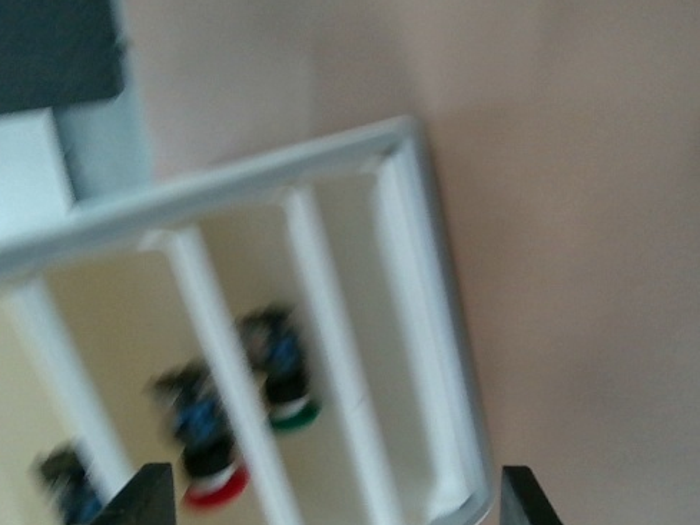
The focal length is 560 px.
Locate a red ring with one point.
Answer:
(222, 494)

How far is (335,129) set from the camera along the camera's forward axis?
0.404 m

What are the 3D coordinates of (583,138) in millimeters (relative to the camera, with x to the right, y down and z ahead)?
(110, -59, 259)

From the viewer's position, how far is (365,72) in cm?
36.2

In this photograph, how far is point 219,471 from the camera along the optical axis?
1.034 ft

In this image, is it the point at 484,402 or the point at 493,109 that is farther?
the point at 484,402

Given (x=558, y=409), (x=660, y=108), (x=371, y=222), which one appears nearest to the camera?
(x=660, y=108)

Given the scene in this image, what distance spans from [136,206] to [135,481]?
132 millimetres

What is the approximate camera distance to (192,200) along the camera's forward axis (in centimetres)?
25.1

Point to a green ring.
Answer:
(281,374)

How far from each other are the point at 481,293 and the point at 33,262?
0.240 meters

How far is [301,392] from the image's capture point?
0.362 metres

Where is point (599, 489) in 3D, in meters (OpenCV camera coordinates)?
(0.147, 0.135, 0.315)

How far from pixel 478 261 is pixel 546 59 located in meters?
0.121

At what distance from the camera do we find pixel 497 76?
0.286 metres

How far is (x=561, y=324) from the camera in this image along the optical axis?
0.301 metres

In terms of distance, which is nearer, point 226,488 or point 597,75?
point 597,75

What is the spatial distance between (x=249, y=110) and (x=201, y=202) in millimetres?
256

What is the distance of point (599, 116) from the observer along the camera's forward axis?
0.823 feet
